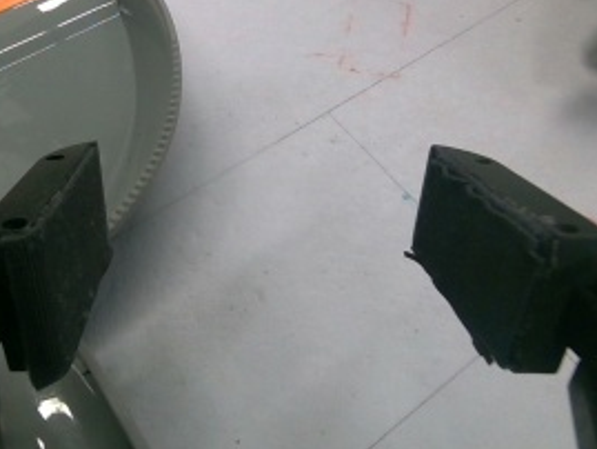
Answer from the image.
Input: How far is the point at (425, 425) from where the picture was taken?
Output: Looks like 13.9cm.
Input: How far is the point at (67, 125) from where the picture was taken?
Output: Looks like 16.8cm.
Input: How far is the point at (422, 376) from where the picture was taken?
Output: Looks like 14.4cm.
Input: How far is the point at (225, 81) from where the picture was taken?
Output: Looks like 18.6cm.
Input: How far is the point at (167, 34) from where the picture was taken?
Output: Looks like 15.7cm.
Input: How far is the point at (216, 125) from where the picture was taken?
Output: Looks like 17.6cm.
